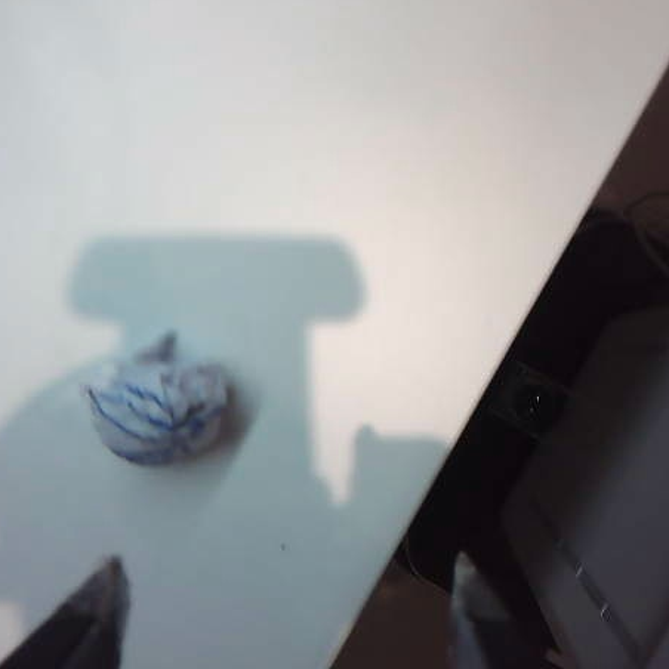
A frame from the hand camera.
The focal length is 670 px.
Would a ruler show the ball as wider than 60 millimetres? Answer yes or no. No
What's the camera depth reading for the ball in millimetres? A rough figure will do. 186 millimetres
